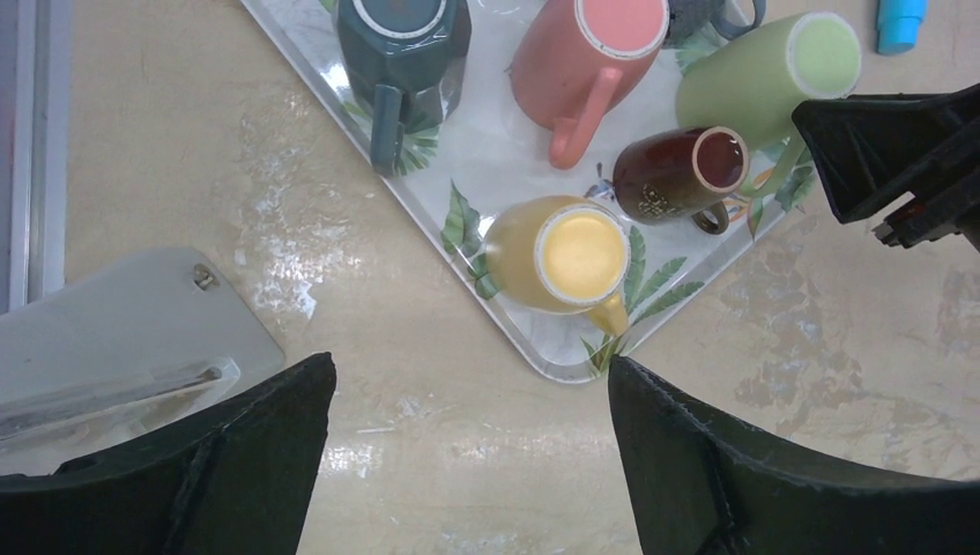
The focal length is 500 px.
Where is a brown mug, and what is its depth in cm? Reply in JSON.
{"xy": [682, 168], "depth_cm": 31.2}
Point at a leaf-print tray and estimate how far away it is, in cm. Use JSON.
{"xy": [474, 168], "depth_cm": 36.7}
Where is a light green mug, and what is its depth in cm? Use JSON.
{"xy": [787, 64], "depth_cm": 30.0}
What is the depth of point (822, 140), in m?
0.282
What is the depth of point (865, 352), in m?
0.439
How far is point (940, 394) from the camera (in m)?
0.455
